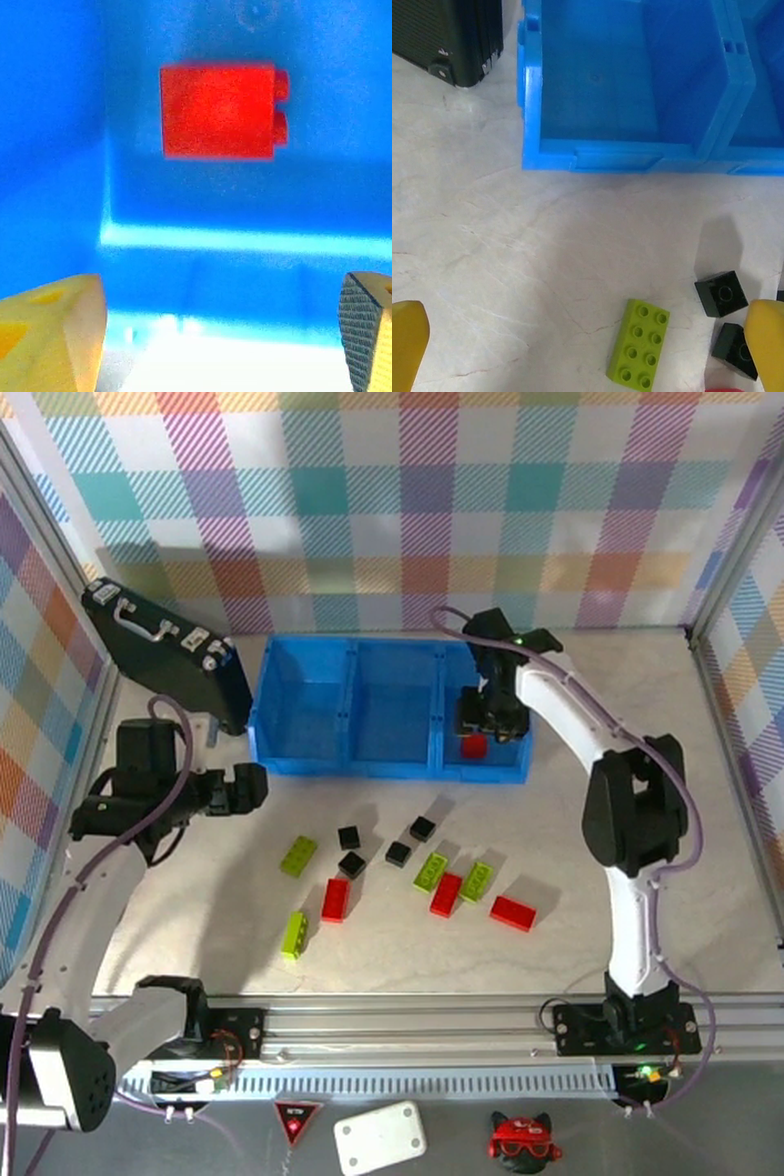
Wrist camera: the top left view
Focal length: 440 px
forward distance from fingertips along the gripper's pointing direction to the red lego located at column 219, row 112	6.5 cm.
